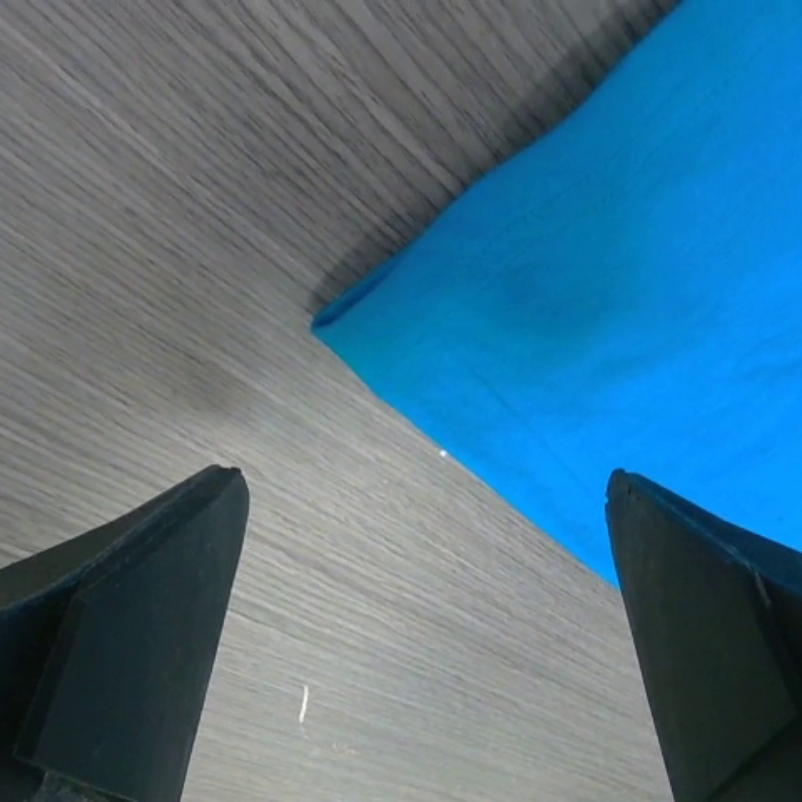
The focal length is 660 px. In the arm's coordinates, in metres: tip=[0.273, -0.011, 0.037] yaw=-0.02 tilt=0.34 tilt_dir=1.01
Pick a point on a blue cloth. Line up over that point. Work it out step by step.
Blue cloth: at (707, 293)
Spot straight below the gripper: (406, 418)
Error right in the picture ≈ 0.076 m
Error up in the picture ≈ 0.031 m
Picture right, in the arm's axes = (cos(yaw), sin(yaw)) = (cos(-0.02), sin(-0.02)) = (1.000, -0.020)
Picture up, in the arm's axes = (-sin(yaw), cos(yaw)) = (0.020, 1.000)
Move = error right · picture right + error up · picture up = 0.076 · (1.000, -0.020) + 0.031 · (0.020, 1.000) = (0.077, 0.029) m
Target = tip + move = (0.273, -0.011) + (0.077, 0.029) = (0.350, 0.018) m
Distance to move = √(0.077² + 0.029²) = 0.082 m
Already lined up (within 0.02 m)? 0.082 ≥ 0.02, so no
